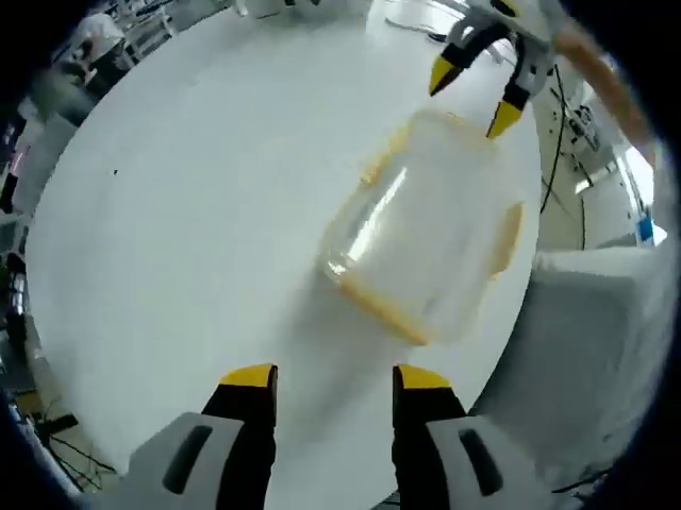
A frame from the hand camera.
Is there a white tabletop in this image? Reply YES or NO.

YES.

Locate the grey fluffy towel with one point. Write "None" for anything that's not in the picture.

None

